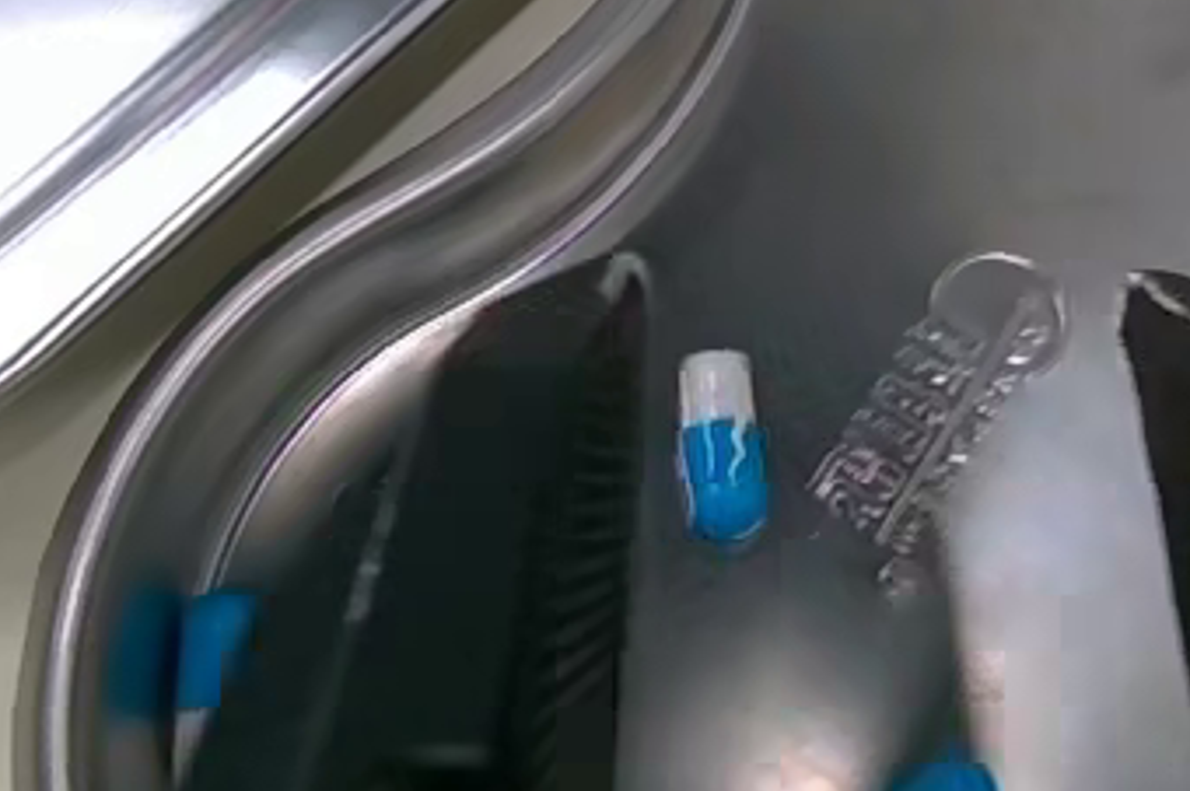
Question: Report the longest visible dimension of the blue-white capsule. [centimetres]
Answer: Maybe 2.1 cm.

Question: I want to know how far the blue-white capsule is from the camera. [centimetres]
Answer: 14.3 cm or so.

